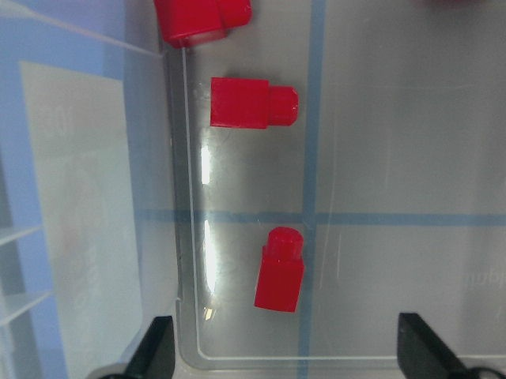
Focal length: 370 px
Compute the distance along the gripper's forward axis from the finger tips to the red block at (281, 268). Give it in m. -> 0.097 m
